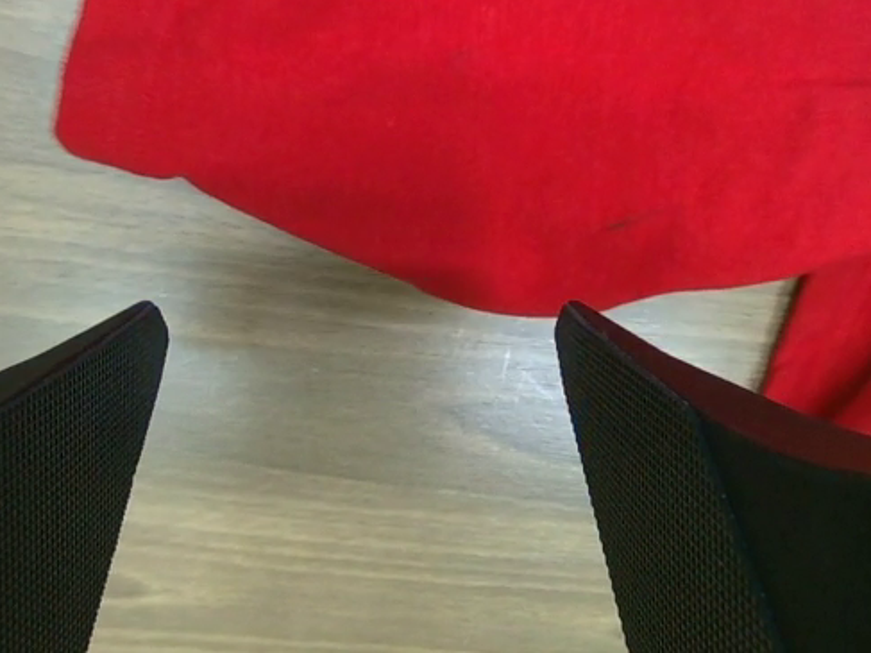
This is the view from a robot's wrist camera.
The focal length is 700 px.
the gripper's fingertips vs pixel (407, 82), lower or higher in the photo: lower
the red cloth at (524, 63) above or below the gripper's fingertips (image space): above
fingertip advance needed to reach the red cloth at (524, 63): 7 centimeters
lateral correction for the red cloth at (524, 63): right
